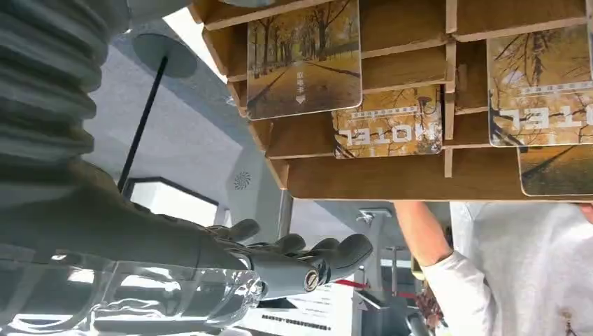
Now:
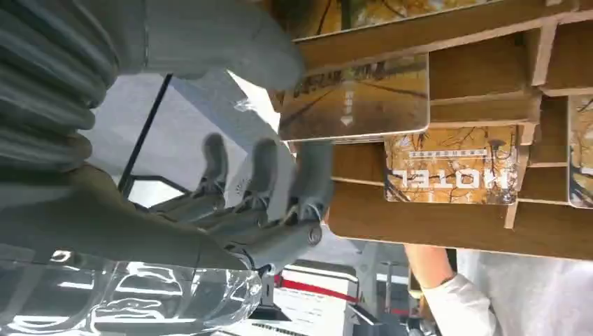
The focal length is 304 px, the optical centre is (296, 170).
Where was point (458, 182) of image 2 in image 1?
[394, 137]
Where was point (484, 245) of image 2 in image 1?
[428, 195]
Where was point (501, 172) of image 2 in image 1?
[429, 125]
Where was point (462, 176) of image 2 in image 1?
[397, 131]
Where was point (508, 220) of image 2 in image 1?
[446, 168]
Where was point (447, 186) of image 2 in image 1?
[385, 141]
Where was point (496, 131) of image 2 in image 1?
[423, 89]
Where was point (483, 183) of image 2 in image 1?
[415, 136]
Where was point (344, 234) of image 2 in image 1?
[304, 196]
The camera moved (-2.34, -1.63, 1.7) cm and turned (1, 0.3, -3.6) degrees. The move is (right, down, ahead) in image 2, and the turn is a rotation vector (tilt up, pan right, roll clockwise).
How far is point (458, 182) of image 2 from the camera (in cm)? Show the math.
Same point in image 1: (394, 137)
Lens distortion: small
Corrected for the turn = (394, 137) rotated by (-1, -0.3, 3.6) degrees = (394, 149)
Parallax in x = 394 - 458 = -64 px
Pixels from centre = 394 - 296 = 98 px
Depth = (focal length * move right - pixels from centre * move ahead) / parallax = (304 * (-2.34) - 98 * 1.7) / (-64) = (-711.36 - 166.6) / (-64) = -877.96 / (-64) = 13.7 cm
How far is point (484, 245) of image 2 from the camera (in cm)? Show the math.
Same point in image 1: (428, 195)
Lens distortion: small
Corrected for the turn = (428, 195) rotated by (-1, -0.3, 3.6) degrees = (424, 208)
Parallax in x = 424 - 484 = -60 px
Pixels from centre = 424 - 296 = 128 px
Depth = (focal length * move right - pixels from centre * move ahead) / parallax = (304 * (-2.34) - 128 * 1.7) / (-60) = (-711.36 - 217.6) / (-60) = -928.96 / (-60) = 15.5 cm
